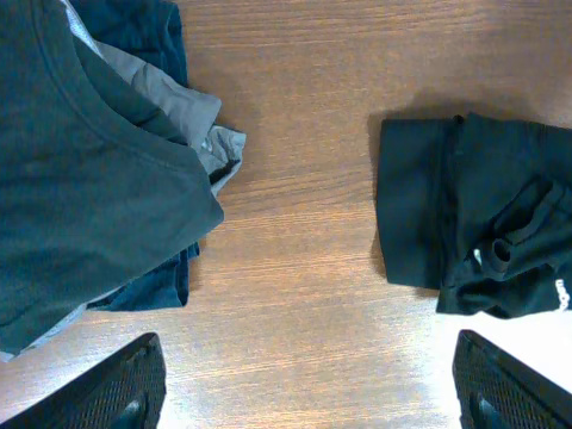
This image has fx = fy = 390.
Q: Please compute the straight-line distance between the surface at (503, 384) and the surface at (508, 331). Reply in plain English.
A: The surface at (503, 384) and the surface at (508, 331) are 16.1 in apart.
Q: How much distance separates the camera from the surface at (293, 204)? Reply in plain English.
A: The distance between the lens and the surface at (293, 204) is 16.2 in.
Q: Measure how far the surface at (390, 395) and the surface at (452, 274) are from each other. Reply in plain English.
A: The straight-line distance between the surface at (390, 395) and the surface at (452, 274) is 6.1 in.
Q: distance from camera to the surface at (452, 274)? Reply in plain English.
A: The camera depth at the surface at (452, 274) is 14.7 in.
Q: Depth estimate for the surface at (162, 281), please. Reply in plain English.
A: The picture puts the surface at (162, 281) at a depth of 15.6 in.
